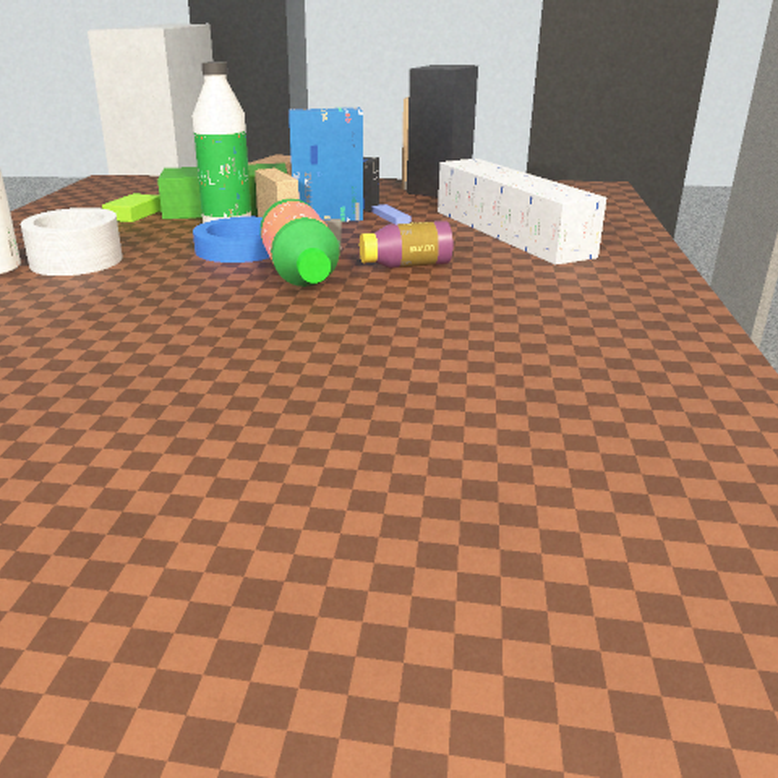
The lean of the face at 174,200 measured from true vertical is 0 degrees.
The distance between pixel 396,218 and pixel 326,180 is 9.9 centimeters.
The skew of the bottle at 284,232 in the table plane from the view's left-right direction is 74 degrees.
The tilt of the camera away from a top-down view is 63 degrees.
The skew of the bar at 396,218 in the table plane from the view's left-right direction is 64 degrees.
